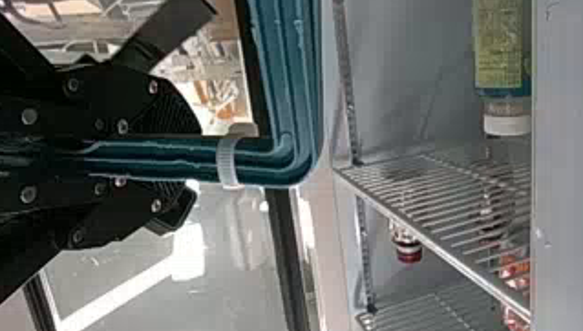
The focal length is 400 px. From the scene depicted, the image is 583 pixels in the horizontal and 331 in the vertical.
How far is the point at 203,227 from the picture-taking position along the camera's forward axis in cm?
75.6

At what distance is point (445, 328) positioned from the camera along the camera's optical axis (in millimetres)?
696

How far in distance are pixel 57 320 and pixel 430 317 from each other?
68.2 cm

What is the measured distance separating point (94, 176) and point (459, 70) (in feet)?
2.225

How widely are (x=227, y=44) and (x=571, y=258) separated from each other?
0.629m

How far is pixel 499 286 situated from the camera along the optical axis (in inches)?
10.96

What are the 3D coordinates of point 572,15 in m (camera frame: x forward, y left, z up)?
(0.136, -0.105, 0.056)

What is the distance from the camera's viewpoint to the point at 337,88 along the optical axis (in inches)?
24.67

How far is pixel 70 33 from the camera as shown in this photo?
27.13 inches

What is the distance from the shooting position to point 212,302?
2.603 ft

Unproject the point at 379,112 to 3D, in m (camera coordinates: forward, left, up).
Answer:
(0.652, -0.148, 0.089)

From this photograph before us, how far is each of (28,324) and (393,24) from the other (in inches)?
33.81

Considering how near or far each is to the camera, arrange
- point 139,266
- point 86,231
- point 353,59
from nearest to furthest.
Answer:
point 86,231 < point 353,59 < point 139,266

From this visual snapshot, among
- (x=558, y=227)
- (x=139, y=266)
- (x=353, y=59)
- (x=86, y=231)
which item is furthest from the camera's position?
(x=139, y=266)

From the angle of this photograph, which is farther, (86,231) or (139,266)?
(139,266)

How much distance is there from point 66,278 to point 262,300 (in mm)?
355

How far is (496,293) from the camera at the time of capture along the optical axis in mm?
279

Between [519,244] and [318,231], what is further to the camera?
[318,231]

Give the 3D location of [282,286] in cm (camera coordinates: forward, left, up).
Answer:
(71.9, 1.5, -21.6)

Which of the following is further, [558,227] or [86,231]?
[558,227]

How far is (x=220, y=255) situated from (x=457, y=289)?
0.465 metres

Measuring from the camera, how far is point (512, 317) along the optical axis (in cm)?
35.3

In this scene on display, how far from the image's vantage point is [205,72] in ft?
2.274
